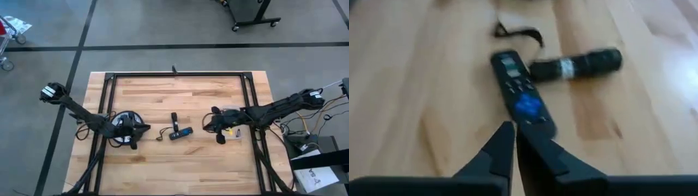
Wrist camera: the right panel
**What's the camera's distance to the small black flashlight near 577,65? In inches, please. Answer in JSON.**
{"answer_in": 11.0}

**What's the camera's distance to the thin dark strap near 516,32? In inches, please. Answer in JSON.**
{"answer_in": 14.4}

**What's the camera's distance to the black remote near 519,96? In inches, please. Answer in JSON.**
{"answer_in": 10.1}

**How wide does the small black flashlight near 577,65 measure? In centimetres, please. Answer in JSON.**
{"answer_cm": 2.8}

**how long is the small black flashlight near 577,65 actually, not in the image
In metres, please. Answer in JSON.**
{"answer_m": 0.120}

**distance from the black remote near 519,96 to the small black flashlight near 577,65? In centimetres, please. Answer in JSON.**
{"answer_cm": 8.9}

